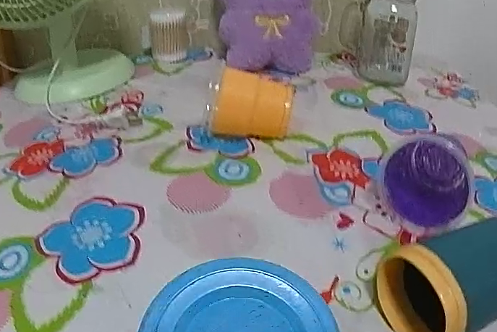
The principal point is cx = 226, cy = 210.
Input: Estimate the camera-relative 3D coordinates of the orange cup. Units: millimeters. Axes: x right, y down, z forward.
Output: [13, -115, 401]
